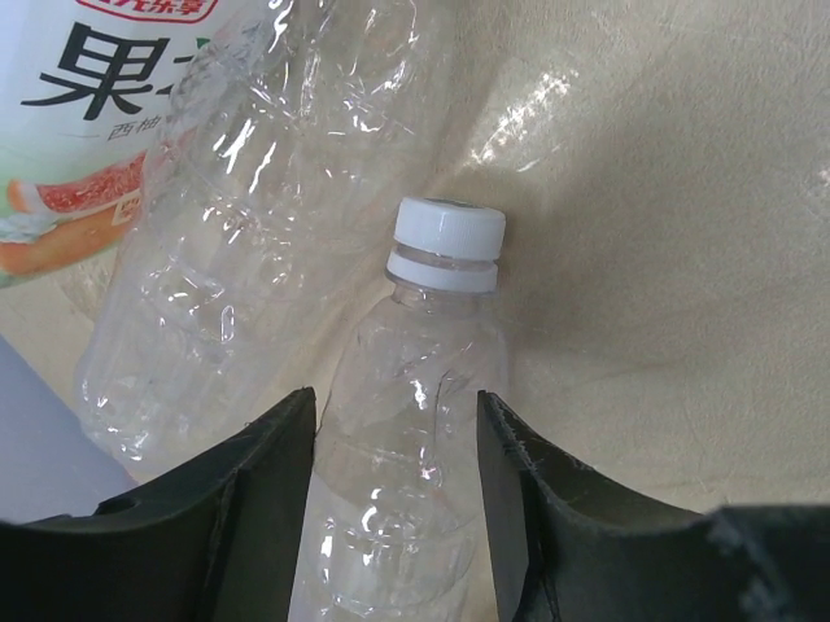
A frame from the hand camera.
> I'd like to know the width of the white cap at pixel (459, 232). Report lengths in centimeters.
Close to 3.0 cm.
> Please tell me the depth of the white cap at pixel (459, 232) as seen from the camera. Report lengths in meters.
It's 0.133 m away.
